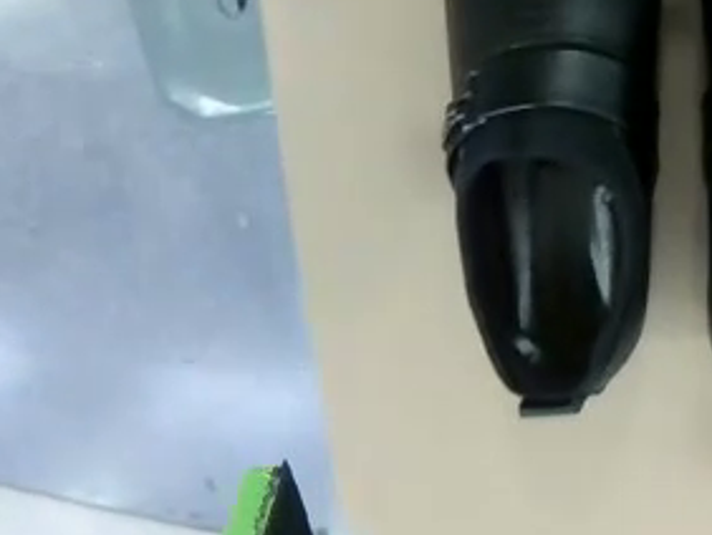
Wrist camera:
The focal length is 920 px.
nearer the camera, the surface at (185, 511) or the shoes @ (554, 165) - The shoes @ (554, 165)
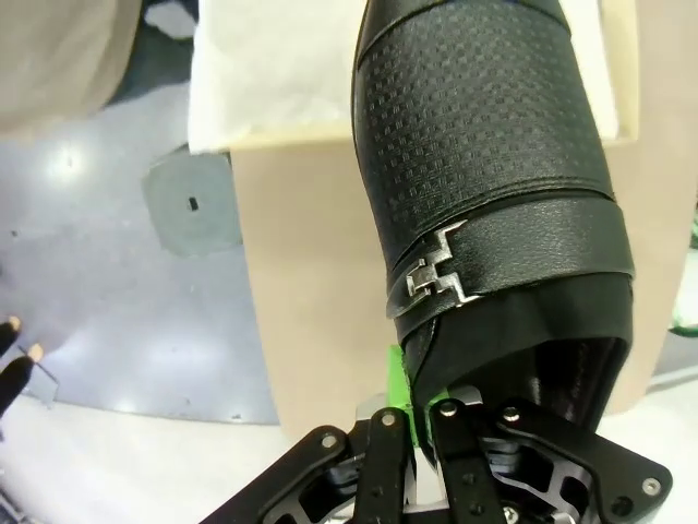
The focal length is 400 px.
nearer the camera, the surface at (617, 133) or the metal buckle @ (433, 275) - The metal buckle @ (433, 275)
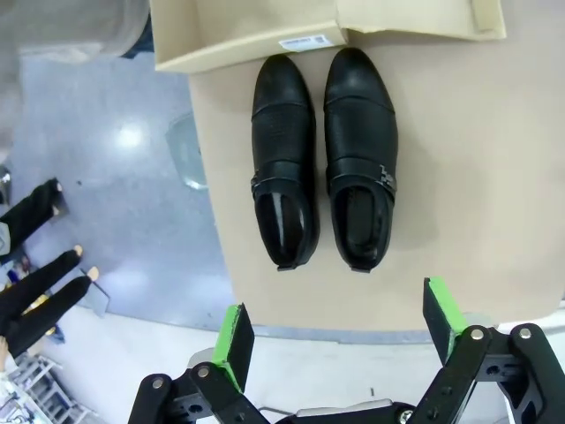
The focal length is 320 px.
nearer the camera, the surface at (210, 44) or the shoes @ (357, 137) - The shoes @ (357, 137)
